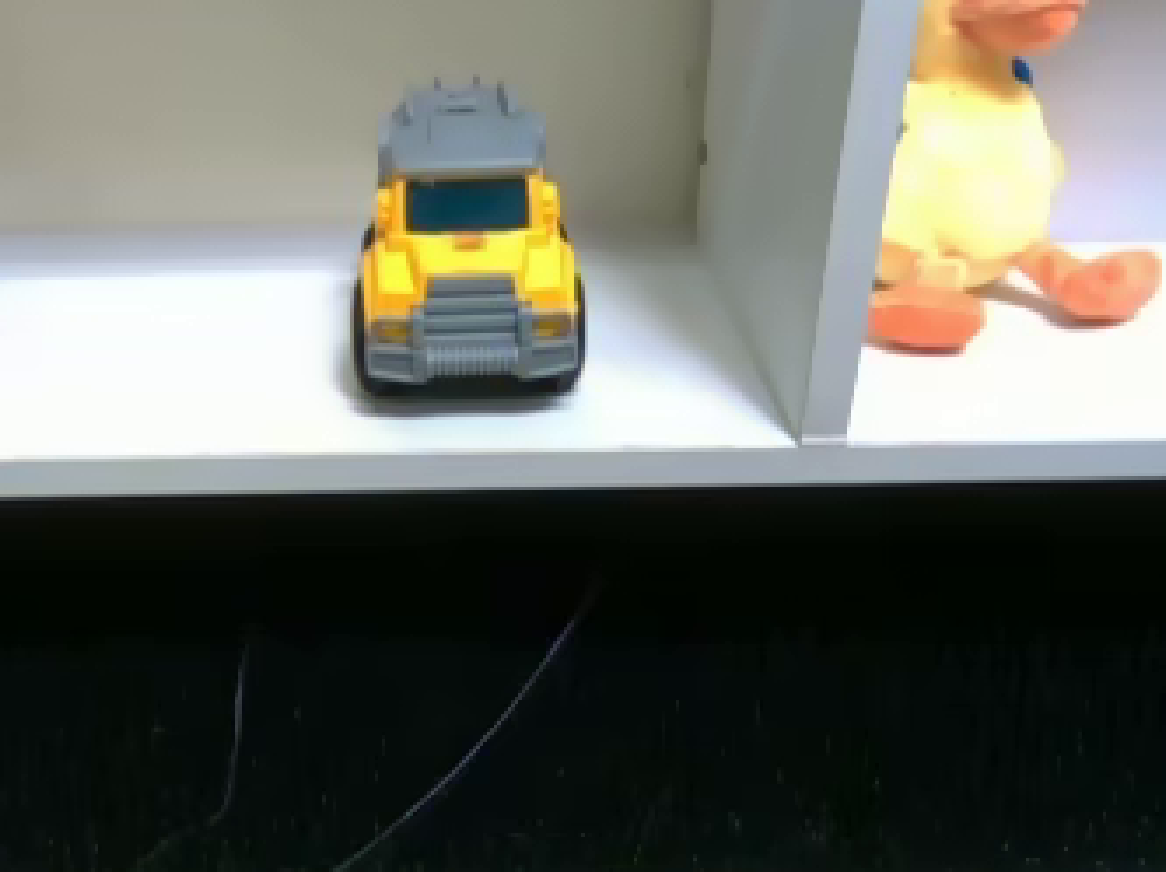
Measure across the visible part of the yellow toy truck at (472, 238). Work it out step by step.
True size ~ 5.2 cm
Edge pixels: (365, 238), (565, 238)
Size in the image = 565 - 365 = 200 px
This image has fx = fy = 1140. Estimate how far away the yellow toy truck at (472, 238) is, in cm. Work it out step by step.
Depth = focal length * true size / size in the image = 1140 * 5.2 / 200 = 29.6 cm
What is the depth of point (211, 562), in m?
0.426
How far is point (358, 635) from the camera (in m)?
0.386
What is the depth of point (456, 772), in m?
0.329
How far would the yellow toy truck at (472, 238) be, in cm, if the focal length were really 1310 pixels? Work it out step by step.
Depth = focal length * true size / size in the image = 1310 * 5.2 / 200 = 34.1 cm
